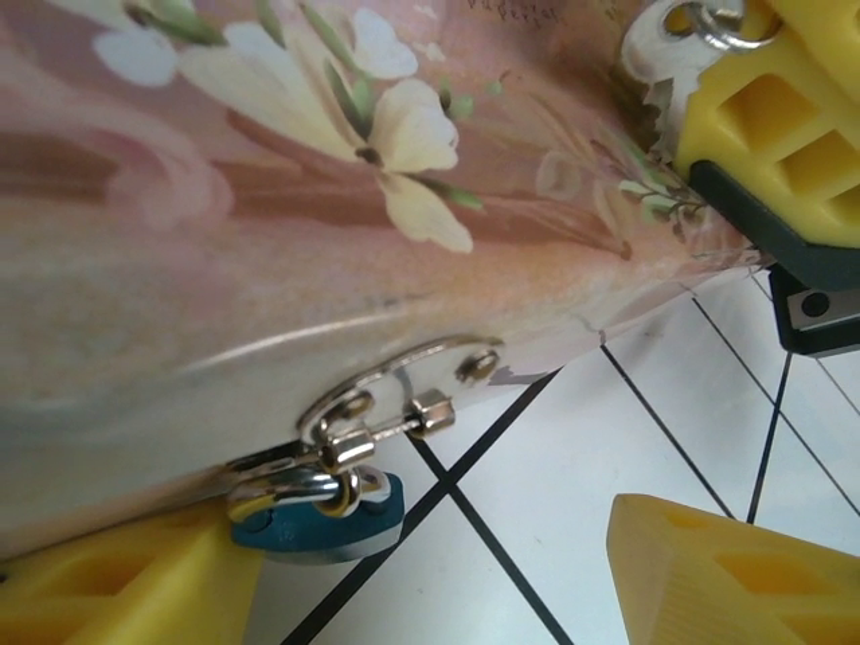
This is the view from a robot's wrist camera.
Current distance from fingertips to the padlock? Tell me briefly. Answer: Close to 1.1 in.
